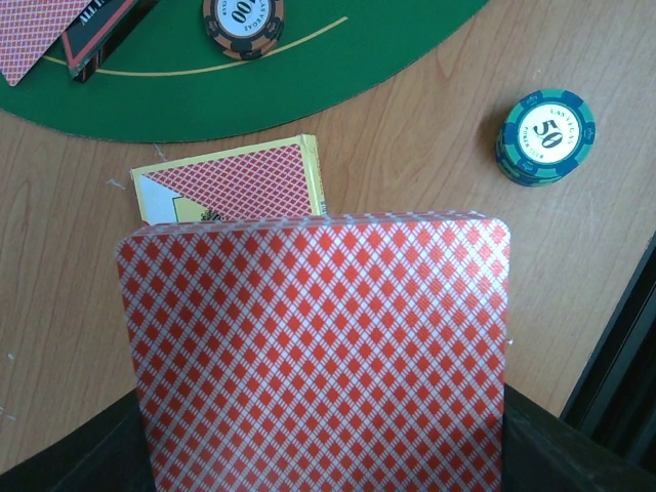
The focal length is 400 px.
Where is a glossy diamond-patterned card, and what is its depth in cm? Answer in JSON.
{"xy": [315, 353], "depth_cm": 6.7}
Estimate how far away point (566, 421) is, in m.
0.239
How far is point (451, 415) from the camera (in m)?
0.068
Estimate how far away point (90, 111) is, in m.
0.217
